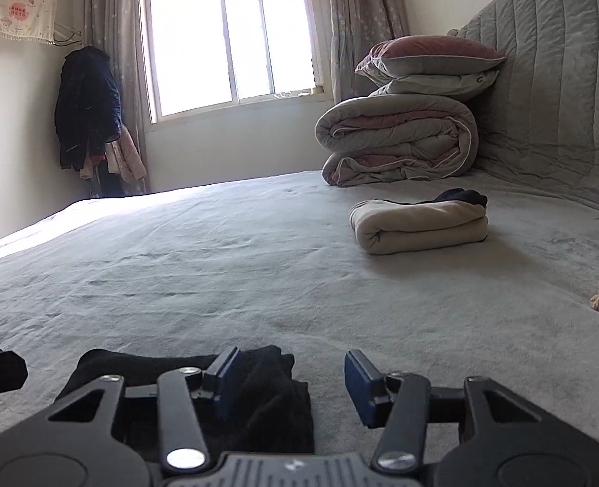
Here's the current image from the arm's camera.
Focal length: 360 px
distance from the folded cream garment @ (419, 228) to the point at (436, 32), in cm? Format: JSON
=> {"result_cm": 183.8}
